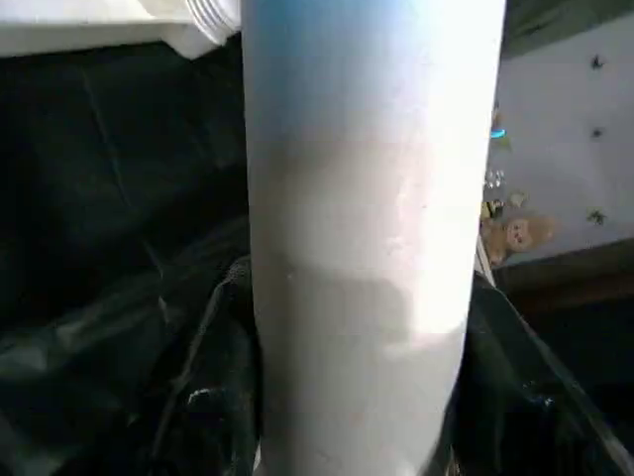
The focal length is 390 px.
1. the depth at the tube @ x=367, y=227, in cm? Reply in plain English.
The tube @ x=367, y=227 sits about 6.0 cm away.
